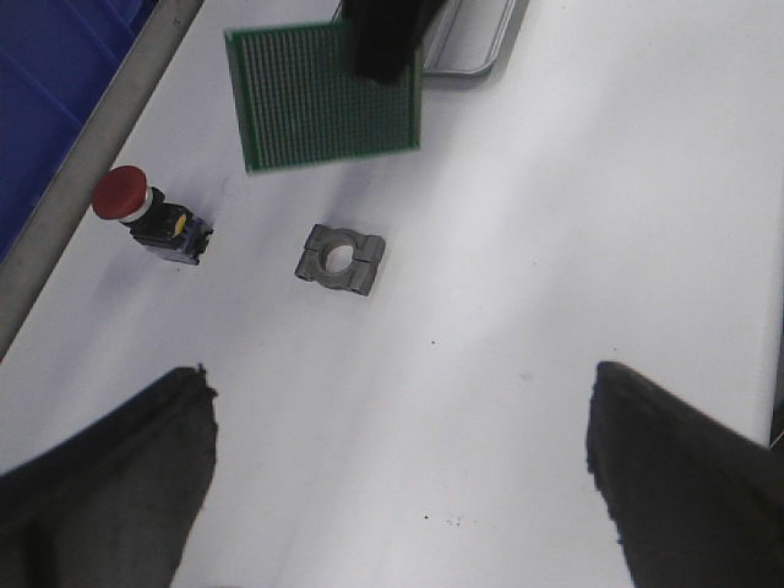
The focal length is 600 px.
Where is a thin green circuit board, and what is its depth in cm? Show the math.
Location: (306, 110)
Edges: (235, 102), (420, 76)
Apparent span = sqrt((420 - 235)^2 + (102 - 76)^2) = 187 px
Actual span: about 7.3 cm
Depth = focal length * actual span / apparent span = 600 * 7.3 / 187 = 23.4 cm
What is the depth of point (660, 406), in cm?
9.3
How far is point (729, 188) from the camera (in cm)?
32.2
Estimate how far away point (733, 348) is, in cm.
28.9
